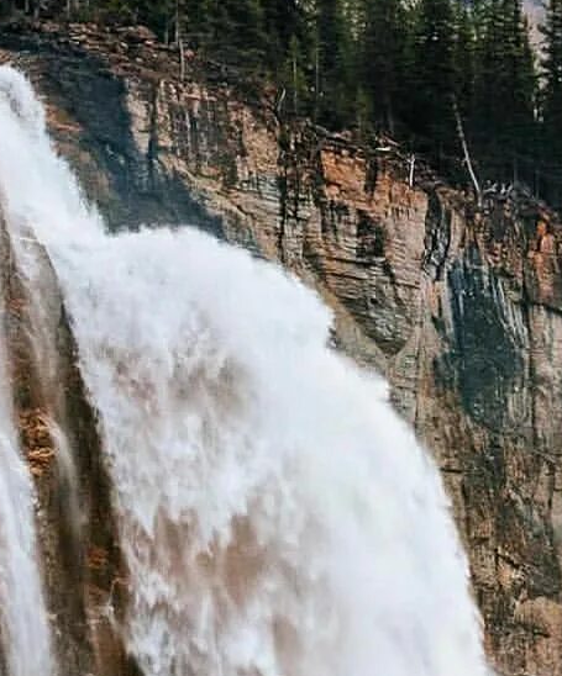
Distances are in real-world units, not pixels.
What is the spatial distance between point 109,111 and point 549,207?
66.9 feet

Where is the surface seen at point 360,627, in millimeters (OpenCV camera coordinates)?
(1910, 6911, 44203)

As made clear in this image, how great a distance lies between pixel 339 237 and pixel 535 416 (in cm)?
1057

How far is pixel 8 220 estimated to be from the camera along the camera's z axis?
40661 mm

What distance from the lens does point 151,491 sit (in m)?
40.2

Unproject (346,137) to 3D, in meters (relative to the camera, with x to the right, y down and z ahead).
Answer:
(2.01, -6.16, 55.41)

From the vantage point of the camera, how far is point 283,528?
4285cm

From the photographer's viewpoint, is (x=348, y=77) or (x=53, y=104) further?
(x=348, y=77)

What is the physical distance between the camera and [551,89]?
221 feet

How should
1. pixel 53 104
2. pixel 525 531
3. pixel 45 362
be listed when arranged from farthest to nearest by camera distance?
1. pixel 525 531
2. pixel 53 104
3. pixel 45 362

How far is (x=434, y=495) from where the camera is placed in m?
52.1

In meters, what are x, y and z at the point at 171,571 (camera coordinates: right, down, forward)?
(-2.33, 4.97, 39.42)

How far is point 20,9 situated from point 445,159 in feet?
57.9

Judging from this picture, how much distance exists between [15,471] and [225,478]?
21.3 feet

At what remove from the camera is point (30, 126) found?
46574 millimetres

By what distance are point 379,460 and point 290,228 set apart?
24.6 feet

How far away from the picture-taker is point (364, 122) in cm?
5796

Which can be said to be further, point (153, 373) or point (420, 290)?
point (420, 290)

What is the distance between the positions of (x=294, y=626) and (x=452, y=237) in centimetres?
1882

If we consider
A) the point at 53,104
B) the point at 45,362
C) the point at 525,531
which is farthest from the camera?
the point at 525,531

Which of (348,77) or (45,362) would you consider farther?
(348,77)

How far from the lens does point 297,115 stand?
5479cm

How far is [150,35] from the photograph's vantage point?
52.8 m
